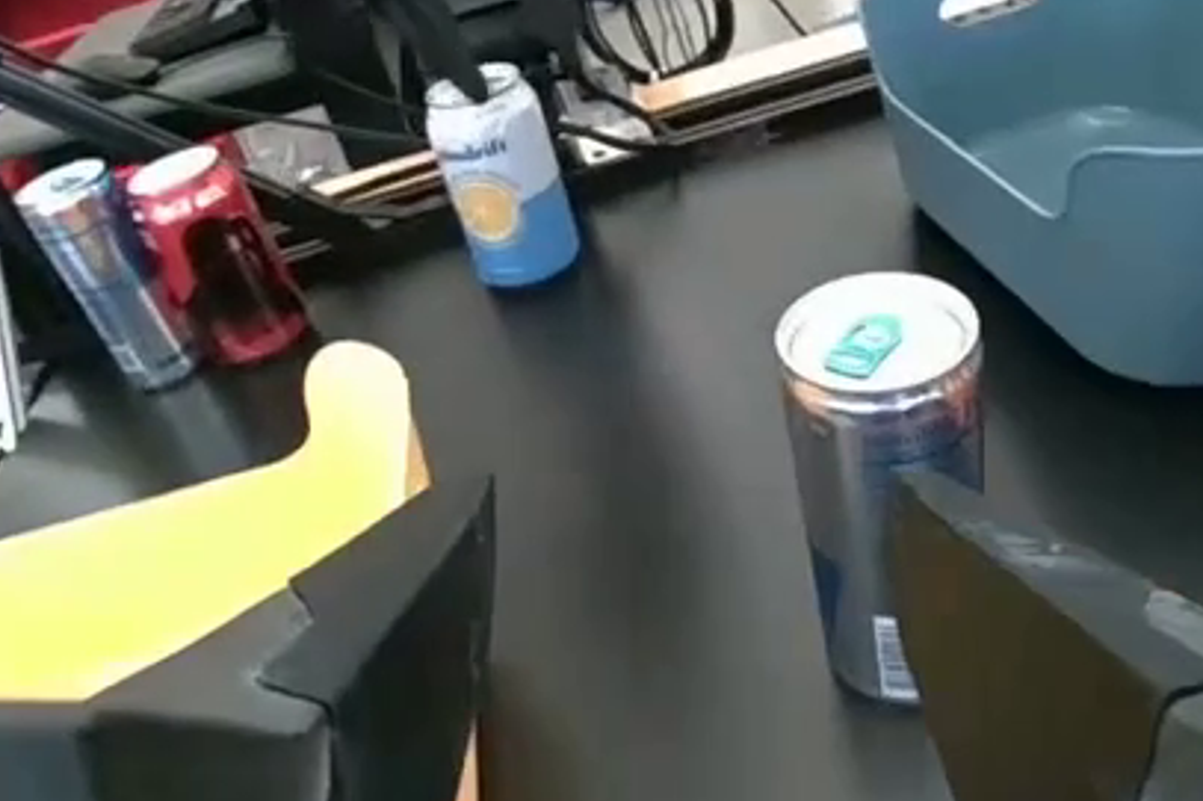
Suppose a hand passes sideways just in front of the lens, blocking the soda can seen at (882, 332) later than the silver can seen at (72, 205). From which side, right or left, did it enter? left
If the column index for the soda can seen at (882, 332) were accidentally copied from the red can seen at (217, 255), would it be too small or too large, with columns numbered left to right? too small
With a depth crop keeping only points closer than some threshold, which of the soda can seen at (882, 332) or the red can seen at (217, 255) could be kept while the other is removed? the soda can
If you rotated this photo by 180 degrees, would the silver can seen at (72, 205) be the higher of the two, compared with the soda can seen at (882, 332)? no
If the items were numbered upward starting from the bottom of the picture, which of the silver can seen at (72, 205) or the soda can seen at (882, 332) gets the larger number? the silver can
